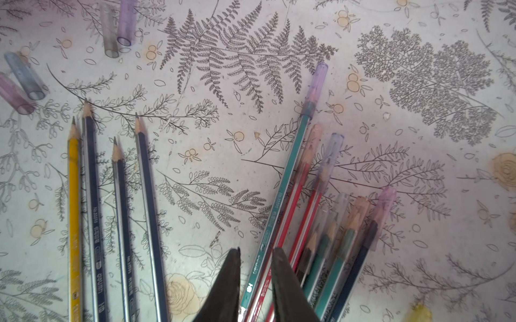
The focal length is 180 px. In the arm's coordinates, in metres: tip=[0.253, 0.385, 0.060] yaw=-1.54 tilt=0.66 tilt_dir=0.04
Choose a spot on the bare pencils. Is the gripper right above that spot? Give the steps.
Bare pencils: pixel (94, 194)
Going straight down, the gripper lands at: (256, 240)
Error right in the image ≈ -0.128 m
Error up in the image ≈ 0.031 m
Image right, in the arm's axes = (cos(yaw), sin(yaw)) = (cos(-1.54), sin(-1.54)) = (0.031, -1.000)
Image up, in the arm's axes = (-sin(yaw), cos(yaw)) = (1.000, 0.031)
Move = error right * image right + error up * image up = -0.128 * (0.031, -1.000) + 0.031 * (1.000, 0.031) = (0.027, 0.129) m
New position = tip + move = (0.253, 0.385) + (0.027, 0.129) = (0.280, 0.514) m
Distance to move = sqrt(0.027^2 + 0.129^2) = 0.132 m
Lined up (within 0.02 m)? 0.132 >= 0.02, so no
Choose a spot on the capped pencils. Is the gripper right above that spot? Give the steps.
Capped pencils: pixel (282, 194)
Going straight down, the gripper lands at: (256, 240)
Error right in the image ≈ 0.019 m
Error up in the image ≈ 0.033 m
Image right, in the arm's axes = (cos(yaw), sin(yaw)) = (cos(-1.54), sin(-1.54)) = (0.031, -1.000)
Image up, in the arm's axes = (-sin(yaw), cos(yaw)) = (1.000, 0.031)
Move = error right * image right + error up * image up = 0.019 * (0.031, -1.000) + 0.033 * (1.000, 0.031) = (0.034, -0.018) m
New position = tip + move = (0.253, 0.385) + (0.034, -0.018) = (0.287, 0.367) m
Distance to move = sqrt(0.034^2 + (-0.018)^2) = 0.038 m
Lined up (within 0.02 m)? 0.038 >= 0.02, so no
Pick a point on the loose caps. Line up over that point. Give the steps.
Loose caps: pixel (110, 31)
Going straight down, the gripper lands at: (256, 240)
Error right in the image ≈ -0.135 m
Error up in the image ≈ 0.168 m
Image right, in the arm's axes = (cos(yaw), sin(yaw)) = (cos(-1.54), sin(-1.54)) = (0.031, -1.000)
Image up, in the arm's axes = (-sin(yaw), cos(yaw)) = (1.000, 0.031)
Move = error right * image right + error up * image up = -0.135 * (0.031, -1.000) + 0.168 * (1.000, 0.031) = (0.164, 0.140) m
New position = tip + move = (0.253, 0.385) + (0.164, 0.140) = (0.417, 0.525) m
Distance to move = sqrt(0.164^2 + 0.140^2) = 0.216 m
Lined up to begin with (within 0.02 m)? 0.216 >= 0.02, so no
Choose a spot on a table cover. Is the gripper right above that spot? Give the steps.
Table cover: pixel (405, 265)
Going straight down, the gripper lands at: (256, 240)
Error right in the image ≈ 0.115 m
Error up in the image ≈ -0.016 m
Image right, in the arm's axes = (cos(yaw), sin(yaw)) = (cos(-1.54), sin(-1.54)) = (0.031, -1.000)
Image up, in the arm's axes = (-sin(yaw), cos(yaw)) = (1.000, 0.031)
Move = error right * image right + error up * image up = 0.115 * (0.031, -1.000) + (-0.016) * (1.000, 0.031) = (-0.012, -0.115) m
New position = tip + move = (0.253, 0.385) + (-0.012, -0.115) = (0.241, 0.270) m
Distance to move = sqrt((-0.012)^2 + (-0.115)^2) = 0.116 m
Lined up (within 0.02 m)? 0.116 >= 0.02, so no
